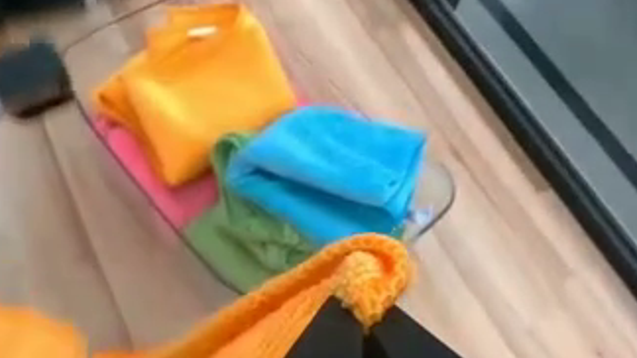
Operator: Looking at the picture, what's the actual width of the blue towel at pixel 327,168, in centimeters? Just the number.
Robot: 10.9
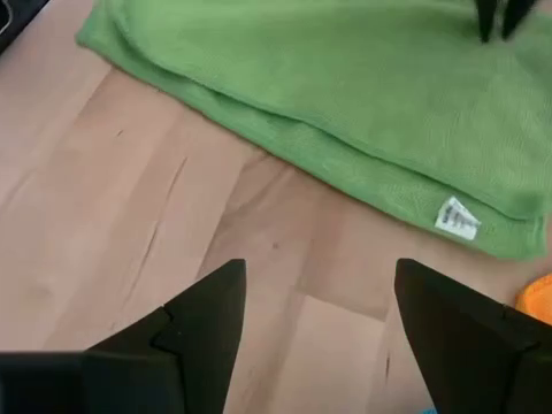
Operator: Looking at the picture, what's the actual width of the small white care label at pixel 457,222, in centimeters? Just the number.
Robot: 2.3
